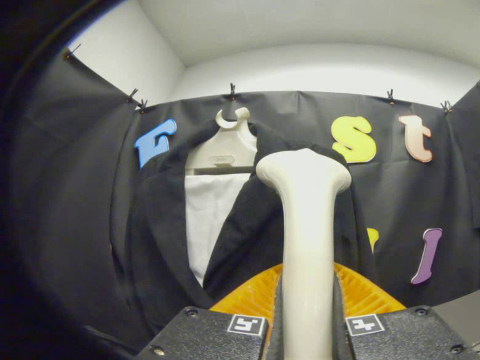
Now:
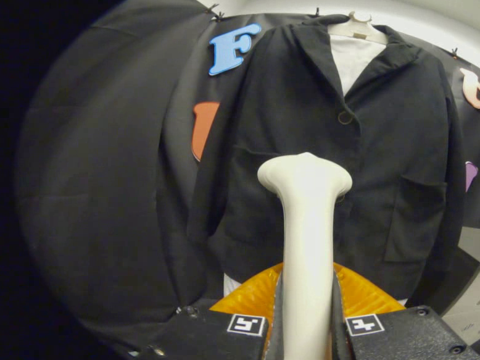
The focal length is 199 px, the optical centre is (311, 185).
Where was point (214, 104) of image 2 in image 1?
hidden
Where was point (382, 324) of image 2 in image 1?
on the gripper
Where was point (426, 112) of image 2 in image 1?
hidden
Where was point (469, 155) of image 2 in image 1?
[428, 220]
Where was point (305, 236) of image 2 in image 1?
moved
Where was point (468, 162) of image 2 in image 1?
[428, 230]
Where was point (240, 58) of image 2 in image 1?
hidden
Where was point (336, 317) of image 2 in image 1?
on the gripper
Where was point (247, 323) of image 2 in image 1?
on the gripper
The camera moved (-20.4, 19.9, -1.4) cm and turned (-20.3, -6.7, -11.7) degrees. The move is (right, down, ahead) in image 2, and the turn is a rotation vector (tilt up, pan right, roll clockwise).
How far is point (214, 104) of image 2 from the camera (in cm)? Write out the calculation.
Same point in image 1: hidden, so can't triangulate
Depth: about 68.9 cm
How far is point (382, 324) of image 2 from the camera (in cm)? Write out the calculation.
Same point in image 1: it moves with the camera, so can't triangulate
Depth: about 5.6 cm
